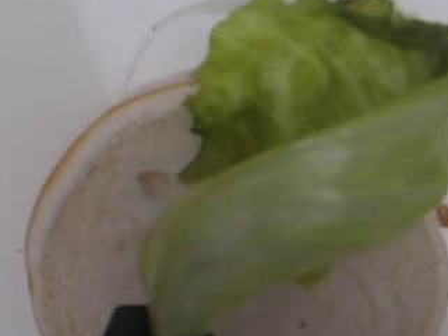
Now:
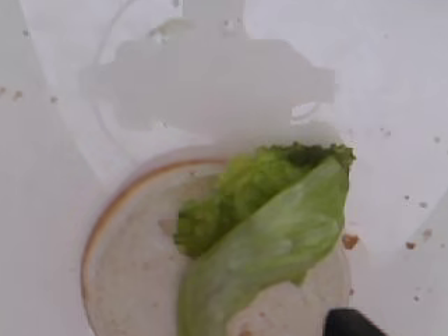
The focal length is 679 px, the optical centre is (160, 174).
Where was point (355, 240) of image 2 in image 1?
out of view
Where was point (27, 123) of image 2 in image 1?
out of view
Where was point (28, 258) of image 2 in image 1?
out of view
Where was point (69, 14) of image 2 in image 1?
out of view
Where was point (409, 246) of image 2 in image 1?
out of view
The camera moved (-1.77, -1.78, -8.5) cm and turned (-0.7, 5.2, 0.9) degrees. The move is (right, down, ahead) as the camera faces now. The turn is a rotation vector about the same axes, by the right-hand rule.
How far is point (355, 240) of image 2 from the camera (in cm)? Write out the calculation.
In image 1: out of view, so can't triangulate
Depth by eye ≈ 24.3 cm
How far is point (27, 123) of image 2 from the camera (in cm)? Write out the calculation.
In image 1: out of view, so can't triangulate
Depth by eye ≈ 23.8 cm
